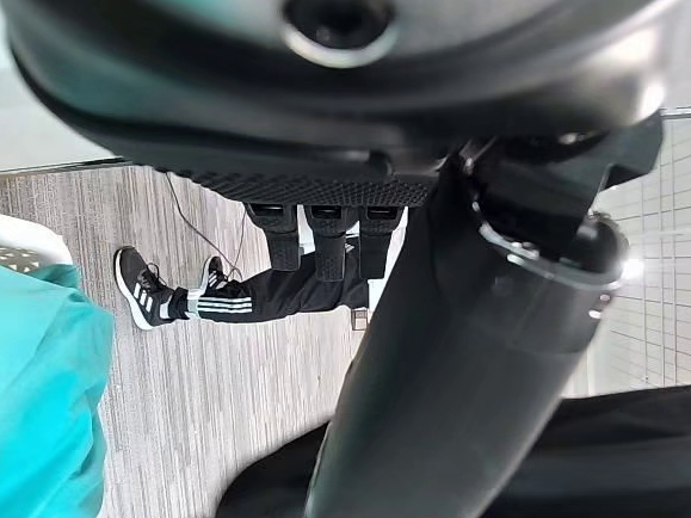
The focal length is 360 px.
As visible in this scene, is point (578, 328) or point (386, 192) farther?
point (386, 192)

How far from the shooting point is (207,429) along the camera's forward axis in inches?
56.17

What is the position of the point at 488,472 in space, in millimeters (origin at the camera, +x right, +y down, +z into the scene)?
(27, 40, 66)

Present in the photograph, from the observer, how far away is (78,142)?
18.5 cm

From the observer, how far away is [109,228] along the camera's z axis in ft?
3.355

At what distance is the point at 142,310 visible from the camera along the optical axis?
3.508 feet

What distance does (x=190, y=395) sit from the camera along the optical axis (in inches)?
53.01

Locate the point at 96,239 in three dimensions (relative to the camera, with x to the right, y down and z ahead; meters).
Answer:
(-0.651, -0.050, 0.975)

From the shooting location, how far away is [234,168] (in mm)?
66

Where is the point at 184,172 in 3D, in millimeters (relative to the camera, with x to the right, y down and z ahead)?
(-30, -16, 69)

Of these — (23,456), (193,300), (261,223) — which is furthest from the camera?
(193,300)

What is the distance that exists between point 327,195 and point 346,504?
0.069m

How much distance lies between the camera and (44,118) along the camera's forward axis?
16.8 cm

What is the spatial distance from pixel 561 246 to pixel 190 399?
1.518 m

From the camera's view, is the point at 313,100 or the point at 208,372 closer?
the point at 313,100

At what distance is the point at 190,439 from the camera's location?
132.0cm

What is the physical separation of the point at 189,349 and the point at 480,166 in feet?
4.865

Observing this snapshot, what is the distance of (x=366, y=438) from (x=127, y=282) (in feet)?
3.719

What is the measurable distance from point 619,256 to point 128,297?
118.4 centimetres

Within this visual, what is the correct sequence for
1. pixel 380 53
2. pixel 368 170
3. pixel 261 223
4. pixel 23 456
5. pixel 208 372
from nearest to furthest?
pixel 380 53, pixel 368 170, pixel 261 223, pixel 23 456, pixel 208 372

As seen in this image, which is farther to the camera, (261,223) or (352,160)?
(261,223)

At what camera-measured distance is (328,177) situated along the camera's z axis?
0.069 metres

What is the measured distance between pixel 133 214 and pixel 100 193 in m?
0.124
